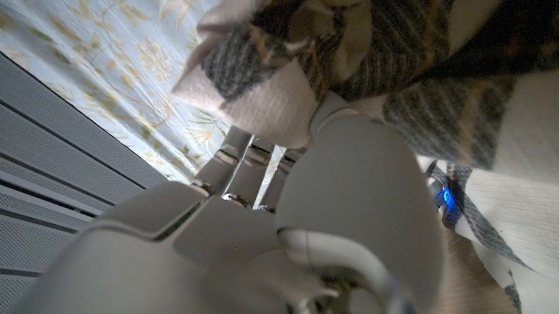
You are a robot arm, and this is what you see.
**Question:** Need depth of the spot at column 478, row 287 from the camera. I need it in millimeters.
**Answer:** 285 mm

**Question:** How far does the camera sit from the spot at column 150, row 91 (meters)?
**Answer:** 0.506 m

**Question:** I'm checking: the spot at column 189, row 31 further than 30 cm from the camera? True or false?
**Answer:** True

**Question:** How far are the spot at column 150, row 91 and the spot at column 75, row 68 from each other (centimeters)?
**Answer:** 14.9 cm

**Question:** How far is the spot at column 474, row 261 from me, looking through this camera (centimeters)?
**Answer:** 28.3 cm

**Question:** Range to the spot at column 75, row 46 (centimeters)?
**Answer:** 41.6 cm

